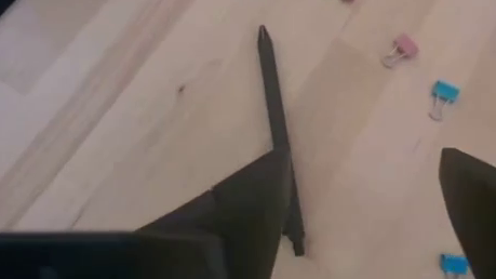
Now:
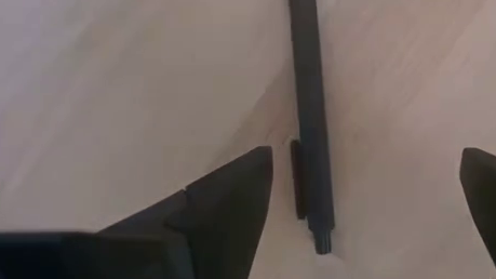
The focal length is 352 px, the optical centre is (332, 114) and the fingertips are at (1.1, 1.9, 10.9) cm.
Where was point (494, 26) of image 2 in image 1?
[392, 104]
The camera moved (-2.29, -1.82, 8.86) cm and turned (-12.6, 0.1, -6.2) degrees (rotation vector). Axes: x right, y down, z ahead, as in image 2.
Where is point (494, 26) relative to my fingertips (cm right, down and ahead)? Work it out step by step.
In image 1: (392, 104)
Lens distortion: small
Without the rotation = (392, 104) rotated by (12.6, -0.1, 6.2) degrees = (398, 32)
Parallax in x = 398 - 494 = -96 px
Pixels from centre = 398 - 332 = 66 px
Depth = (focal length · move right - pixels from centre · move ahead) / parallax = (352 · (-2.29) - 66 · 8.86) / (-96) = (-806.08 - 584.76) / (-96) = -1390.84 / (-96) = 14.5 cm
Right of the camera = (x - centre x) · depth / focal length = (494 - 332) · 14.5 / 352 = 6.7 cm
Down from the camera = (y - centre y) · depth / focal length = (26 - 114) · 14.5 / 352 = -3.6 cm
Offset = (right, down, depth) - fingertips = (6.7, -3.6, 14.5) - (1.1, 1.9, 10.9) = (5.6, -5.5, 3.6) cm
Between the fingers? no
